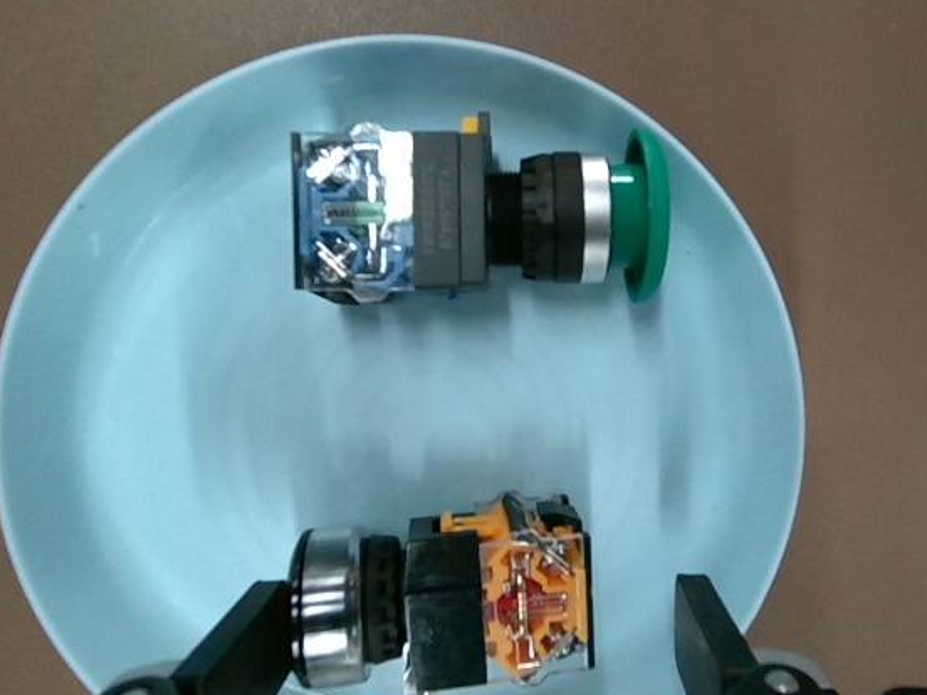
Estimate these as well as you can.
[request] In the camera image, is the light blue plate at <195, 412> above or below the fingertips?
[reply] above
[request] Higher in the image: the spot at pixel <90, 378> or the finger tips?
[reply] the spot at pixel <90, 378>
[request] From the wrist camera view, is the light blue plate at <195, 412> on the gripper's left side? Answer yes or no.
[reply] yes
